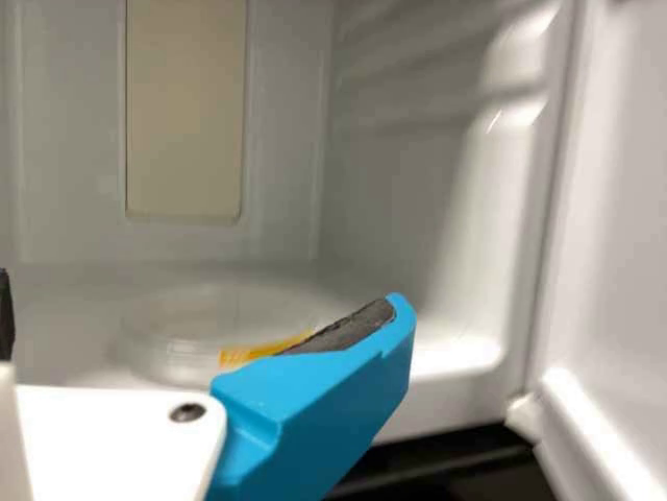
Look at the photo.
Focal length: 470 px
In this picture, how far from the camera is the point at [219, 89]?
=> 380 mm
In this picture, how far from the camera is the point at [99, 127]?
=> 359 mm
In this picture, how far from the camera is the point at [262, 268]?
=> 411 mm
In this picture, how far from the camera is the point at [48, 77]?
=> 344 mm
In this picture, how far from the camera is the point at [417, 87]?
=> 310 mm
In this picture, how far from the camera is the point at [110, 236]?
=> 376 mm
